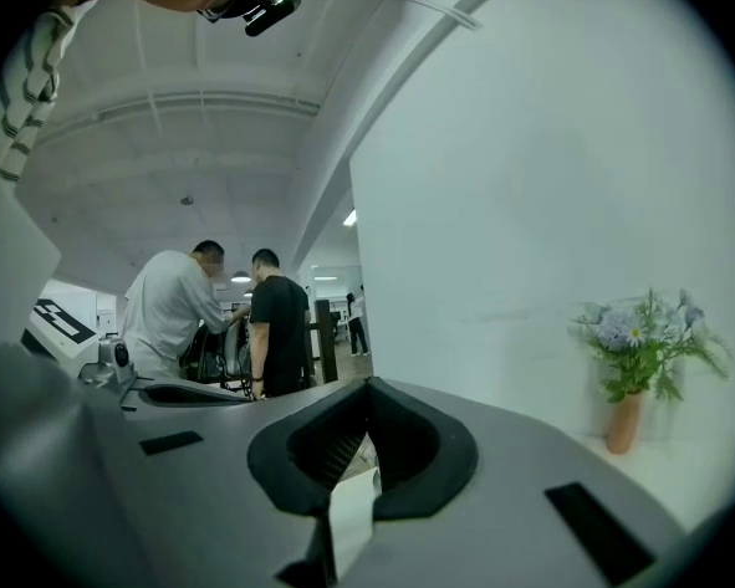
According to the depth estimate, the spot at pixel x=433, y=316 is 24.4 inches from the camera.
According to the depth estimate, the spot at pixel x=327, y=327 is 81.4 inches from the camera.
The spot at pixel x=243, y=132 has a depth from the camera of 63.5 inches.
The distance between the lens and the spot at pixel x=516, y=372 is 14.8 inches.
